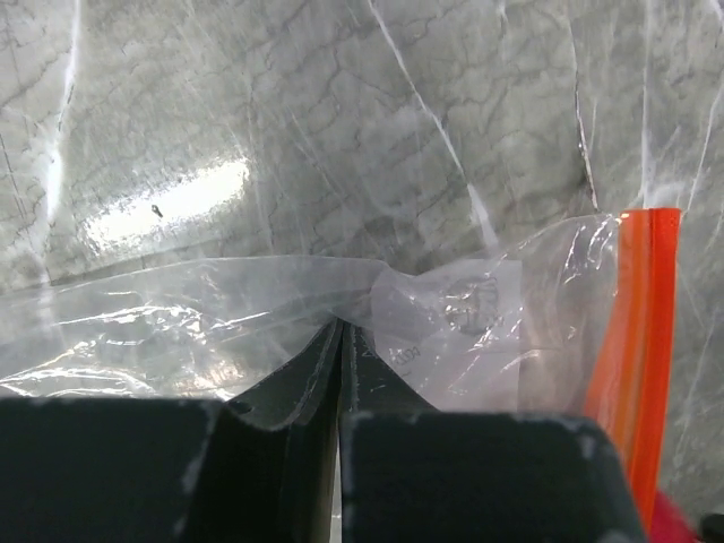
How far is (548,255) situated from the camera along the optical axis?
15.8 centimetres

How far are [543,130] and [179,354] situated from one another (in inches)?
5.58

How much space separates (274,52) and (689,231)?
0.524 ft

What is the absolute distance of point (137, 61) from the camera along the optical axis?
122 mm

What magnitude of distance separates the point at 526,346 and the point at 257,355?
0.099 metres

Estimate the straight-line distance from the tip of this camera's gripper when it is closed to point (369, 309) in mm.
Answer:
11

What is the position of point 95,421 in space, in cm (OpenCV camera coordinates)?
(-2.0, 1.1, 3.3)

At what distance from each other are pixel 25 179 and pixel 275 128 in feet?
0.239

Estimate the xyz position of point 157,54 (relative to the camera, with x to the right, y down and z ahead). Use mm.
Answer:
(-56, -61, 122)

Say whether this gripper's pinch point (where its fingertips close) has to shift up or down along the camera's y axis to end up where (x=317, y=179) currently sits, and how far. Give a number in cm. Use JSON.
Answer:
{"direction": "up", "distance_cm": 4.7}

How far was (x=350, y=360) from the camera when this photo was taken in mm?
104

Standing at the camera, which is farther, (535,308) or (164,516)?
(535,308)

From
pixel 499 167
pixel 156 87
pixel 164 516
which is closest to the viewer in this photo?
pixel 164 516

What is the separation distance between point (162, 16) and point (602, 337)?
0.182 meters

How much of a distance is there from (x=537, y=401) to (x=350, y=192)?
111mm

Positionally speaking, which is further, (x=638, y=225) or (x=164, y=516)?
(x=638, y=225)

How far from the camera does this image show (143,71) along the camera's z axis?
122 mm

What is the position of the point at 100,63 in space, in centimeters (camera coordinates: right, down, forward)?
(-7.2, -5.8, 12.0)

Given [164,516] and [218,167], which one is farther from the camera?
[218,167]

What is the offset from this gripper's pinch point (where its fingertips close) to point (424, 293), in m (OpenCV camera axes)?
(0.028, -0.011, 0.005)

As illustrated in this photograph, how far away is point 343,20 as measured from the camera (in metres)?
0.126

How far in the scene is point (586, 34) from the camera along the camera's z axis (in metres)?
0.137

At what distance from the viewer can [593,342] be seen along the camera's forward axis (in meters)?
0.170

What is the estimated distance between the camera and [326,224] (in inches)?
5.62

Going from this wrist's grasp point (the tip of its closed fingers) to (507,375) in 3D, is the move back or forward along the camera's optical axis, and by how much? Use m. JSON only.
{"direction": "forward", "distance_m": 0.020}

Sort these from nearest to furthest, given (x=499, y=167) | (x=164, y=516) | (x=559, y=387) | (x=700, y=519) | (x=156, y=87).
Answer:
(x=164, y=516), (x=156, y=87), (x=499, y=167), (x=559, y=387), (x=700, y=519)

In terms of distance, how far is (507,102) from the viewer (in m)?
0.140
